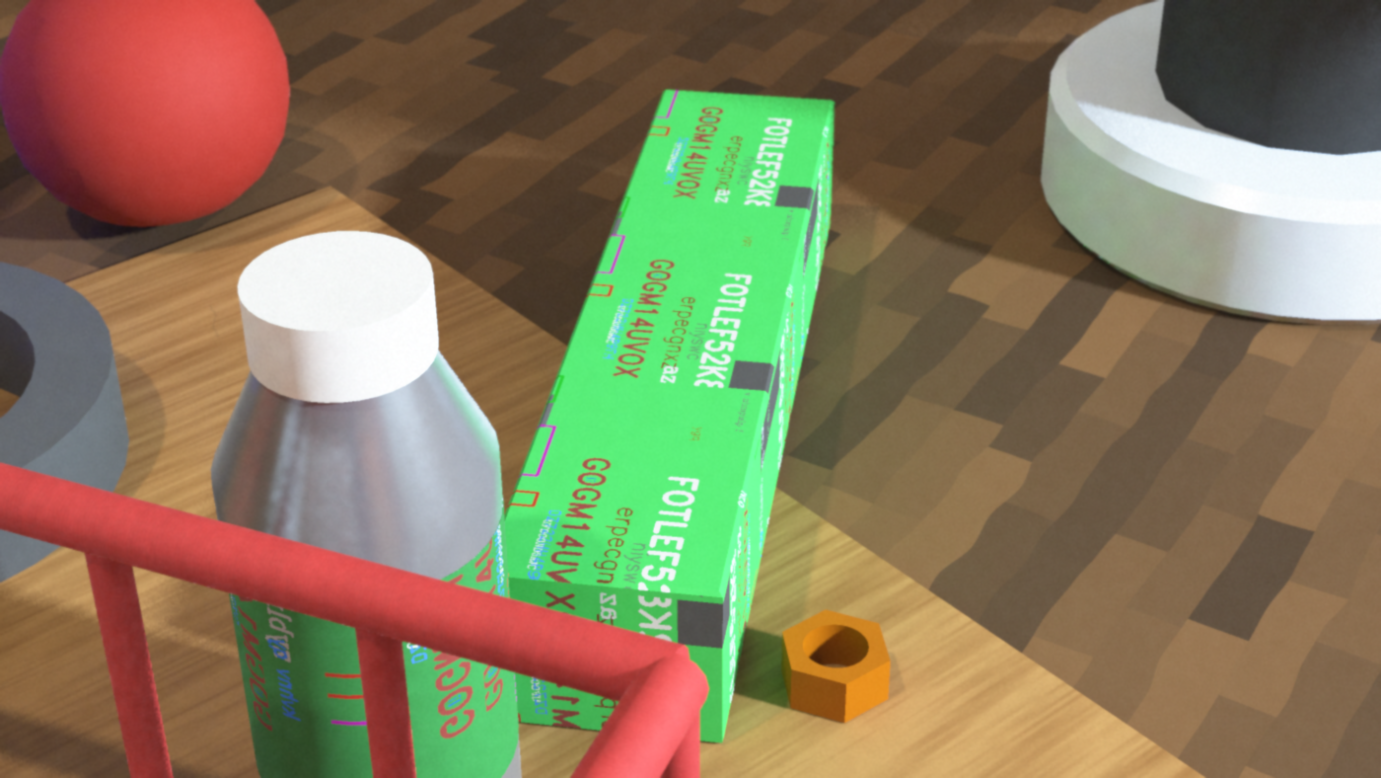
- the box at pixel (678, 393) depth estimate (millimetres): 440
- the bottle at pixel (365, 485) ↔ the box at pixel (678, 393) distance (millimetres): 118
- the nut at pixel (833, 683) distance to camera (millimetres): 408
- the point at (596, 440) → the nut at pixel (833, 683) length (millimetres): 67
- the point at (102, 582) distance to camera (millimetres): 315
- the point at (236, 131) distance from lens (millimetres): 546
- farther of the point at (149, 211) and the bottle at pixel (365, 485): point at (149, 211)
